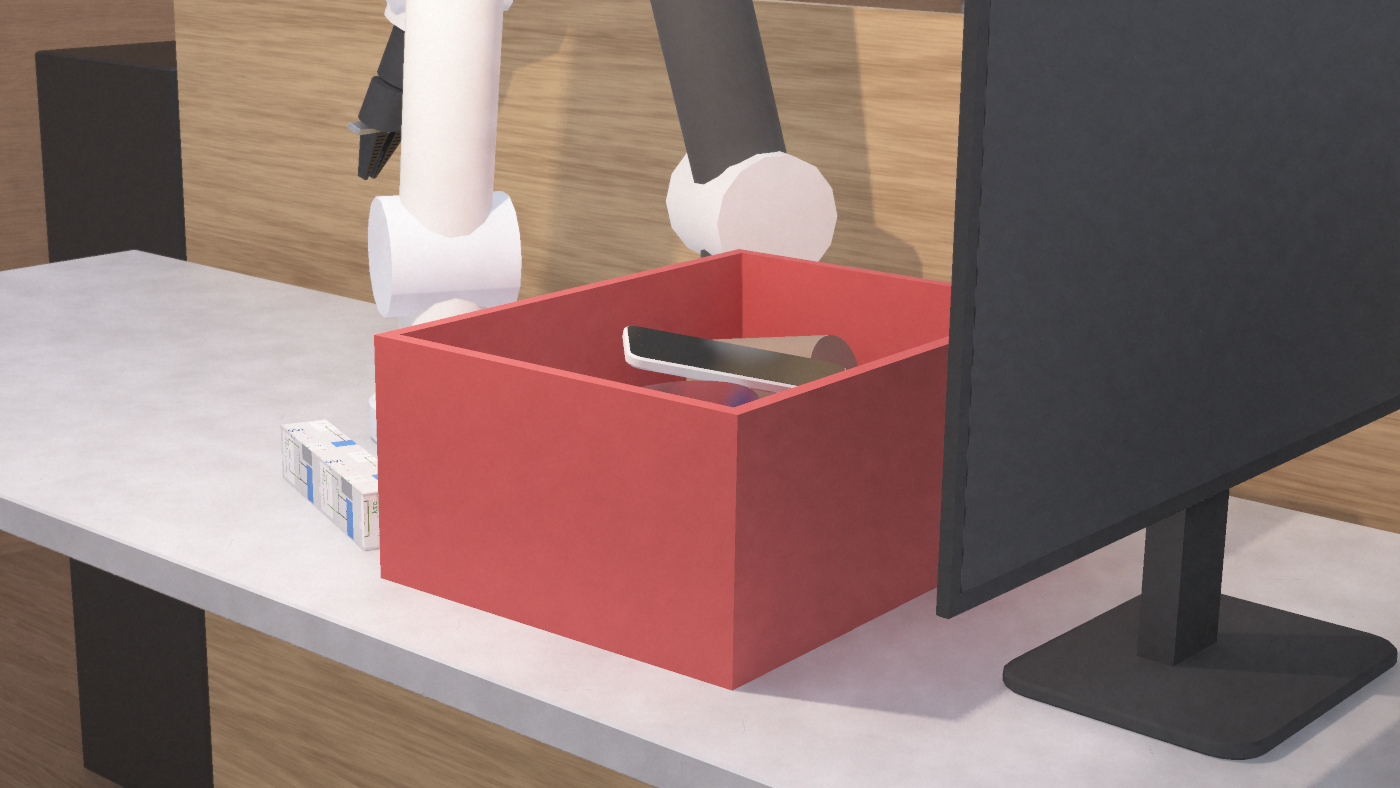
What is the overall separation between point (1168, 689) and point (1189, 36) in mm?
381

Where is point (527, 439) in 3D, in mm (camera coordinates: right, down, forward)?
(-108, 28, 1286)

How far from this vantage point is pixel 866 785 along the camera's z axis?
110.1 centimetres

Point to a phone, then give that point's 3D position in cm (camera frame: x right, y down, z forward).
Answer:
(720, 361), at (1.4, -2.2, 139.8)

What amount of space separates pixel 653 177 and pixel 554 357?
1.936 feet

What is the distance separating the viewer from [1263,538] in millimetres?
1506

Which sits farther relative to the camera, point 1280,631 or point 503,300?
point 503,300

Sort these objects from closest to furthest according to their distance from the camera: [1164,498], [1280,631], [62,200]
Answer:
[1164,498], [1280,631], [62,200]

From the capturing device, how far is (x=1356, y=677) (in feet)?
4.032

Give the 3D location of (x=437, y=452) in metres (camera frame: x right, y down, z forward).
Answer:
(-0.171, 0.038, 1.339)

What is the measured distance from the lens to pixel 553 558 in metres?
1.292

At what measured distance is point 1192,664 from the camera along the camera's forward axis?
4.083 feet

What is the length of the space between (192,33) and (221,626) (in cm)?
76.2

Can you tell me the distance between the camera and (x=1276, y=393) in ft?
4.126

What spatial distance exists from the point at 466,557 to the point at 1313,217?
0.575 meters

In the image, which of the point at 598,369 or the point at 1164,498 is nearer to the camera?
the point at 1164,498

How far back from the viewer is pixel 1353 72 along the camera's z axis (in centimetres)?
125.8

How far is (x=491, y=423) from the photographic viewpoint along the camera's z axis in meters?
1.303
